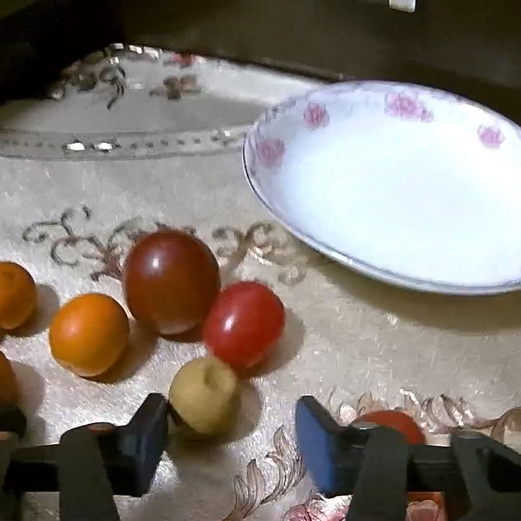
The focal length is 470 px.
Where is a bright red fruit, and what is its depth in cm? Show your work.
Location: (245, 321)
Edges: (212, 304), (275, 342)
Size in the image = √((275 - 212)² + (342 - 304)²) = 74 px
Real size ≈ 2.8 cm
Distance = focal length × real size / size in the image = 470 × 2.8 / 74 = 17.8 cm
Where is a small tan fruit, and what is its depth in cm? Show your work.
Location: (203, 390)
Edges: (201, 435), (205, 357)
Size in the image = √((205 - 201)² + (435 - 357)²) = 78 px
Real size ≈ 2.7 cm
Distance = focal length × real size / size in the image = 470 × 2.7 / 78 = 16.3 cm
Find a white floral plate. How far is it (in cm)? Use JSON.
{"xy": [415, 186], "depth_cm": 25.0}
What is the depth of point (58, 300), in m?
0.211
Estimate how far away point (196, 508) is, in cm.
14.9
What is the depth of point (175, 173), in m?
0.275
